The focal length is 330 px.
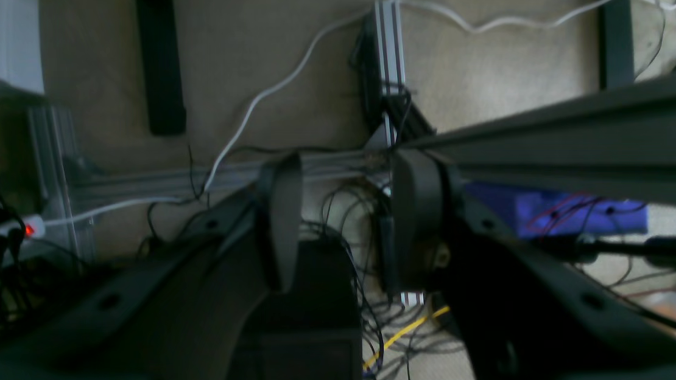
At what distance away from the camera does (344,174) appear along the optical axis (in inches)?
32.63

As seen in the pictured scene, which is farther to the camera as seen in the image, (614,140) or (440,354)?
(440,354)

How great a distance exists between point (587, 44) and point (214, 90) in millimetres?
940

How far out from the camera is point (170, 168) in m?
0.820

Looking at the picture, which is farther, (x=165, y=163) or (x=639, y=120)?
(x=165, y=163)

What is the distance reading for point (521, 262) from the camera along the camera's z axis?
67 mm

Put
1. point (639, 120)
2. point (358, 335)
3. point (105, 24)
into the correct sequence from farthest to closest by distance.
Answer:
point (105, 24) > point (358, 335) > point (639, 120)

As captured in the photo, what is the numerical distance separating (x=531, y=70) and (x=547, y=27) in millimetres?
111

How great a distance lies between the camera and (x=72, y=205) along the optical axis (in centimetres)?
81.1

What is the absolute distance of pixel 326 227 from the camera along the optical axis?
865mm

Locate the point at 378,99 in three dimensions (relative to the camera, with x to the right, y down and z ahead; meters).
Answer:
(0.092, -0.204, 0.743)

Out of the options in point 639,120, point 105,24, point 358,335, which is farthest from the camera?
point 105,24

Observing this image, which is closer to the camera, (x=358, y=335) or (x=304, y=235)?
(x=358, y=335)

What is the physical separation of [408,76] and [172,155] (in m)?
0.607

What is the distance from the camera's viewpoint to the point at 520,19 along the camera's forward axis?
2.634 feet

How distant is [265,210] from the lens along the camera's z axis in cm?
9.1

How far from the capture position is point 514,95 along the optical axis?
818 mm

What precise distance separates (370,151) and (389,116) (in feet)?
0.360

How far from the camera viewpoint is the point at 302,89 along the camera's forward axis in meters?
0.813

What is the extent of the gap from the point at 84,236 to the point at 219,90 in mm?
483

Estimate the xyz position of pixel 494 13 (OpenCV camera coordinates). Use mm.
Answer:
(391, -442, 804)

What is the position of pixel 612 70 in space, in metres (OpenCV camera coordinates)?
(0.698, -0.306, 0.800)

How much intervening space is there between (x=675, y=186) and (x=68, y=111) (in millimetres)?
1040
